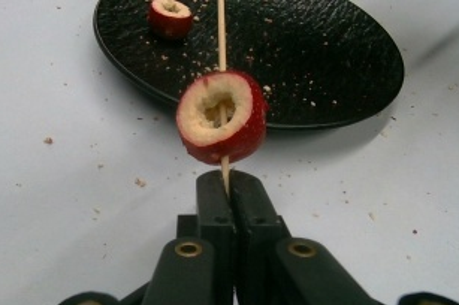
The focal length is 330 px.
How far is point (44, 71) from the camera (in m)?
0.203
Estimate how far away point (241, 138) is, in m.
0.087
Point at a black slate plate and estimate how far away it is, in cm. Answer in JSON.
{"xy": [316, 50], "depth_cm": 23.5}
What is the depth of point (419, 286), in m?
0.140
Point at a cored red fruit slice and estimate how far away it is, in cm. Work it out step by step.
Location: (228, 88)
Opposite edges: (177, 124), (267, 110)
Span in the image = √((267 − 177)² + (124 − 110)²) = 91 px
True span ≈ 2.6 cm
Distance from the camera = focal length × true span / span in the image = 330 × 2.6 / 91 = 9.4 cm
